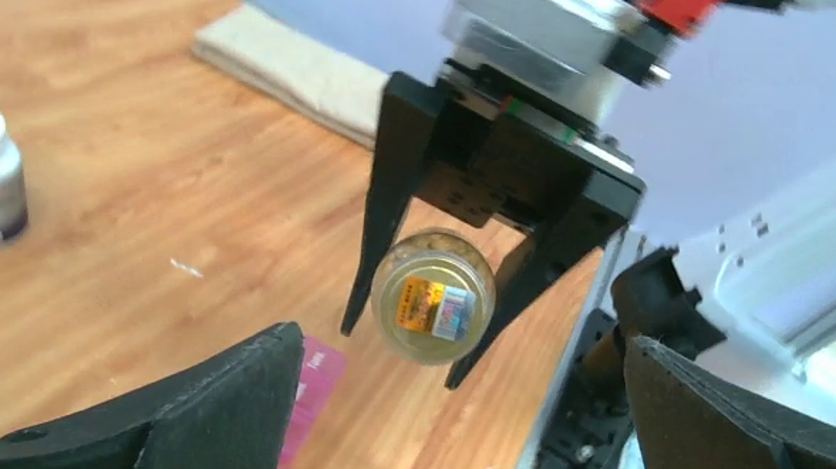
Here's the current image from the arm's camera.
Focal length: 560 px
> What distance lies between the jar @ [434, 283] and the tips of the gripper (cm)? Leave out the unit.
4.5
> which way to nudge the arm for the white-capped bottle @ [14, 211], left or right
left
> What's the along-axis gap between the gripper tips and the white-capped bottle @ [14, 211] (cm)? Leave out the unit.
17.1
